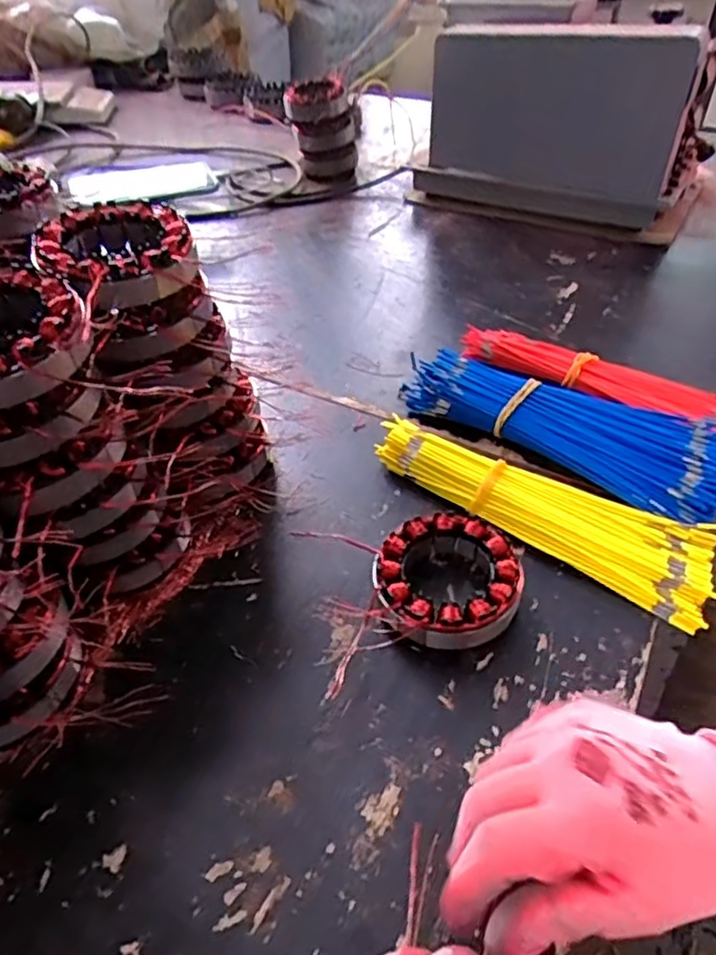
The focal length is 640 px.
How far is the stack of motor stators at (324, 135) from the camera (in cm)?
94.5
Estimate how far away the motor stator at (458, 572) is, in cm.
39.8
